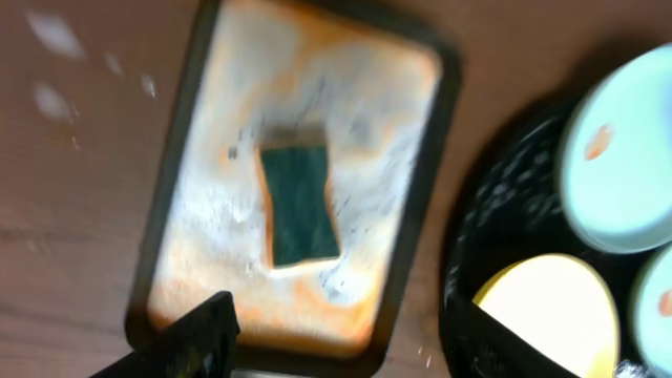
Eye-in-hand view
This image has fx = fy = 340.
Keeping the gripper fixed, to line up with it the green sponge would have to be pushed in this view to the right.
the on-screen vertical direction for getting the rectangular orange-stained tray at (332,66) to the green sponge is down
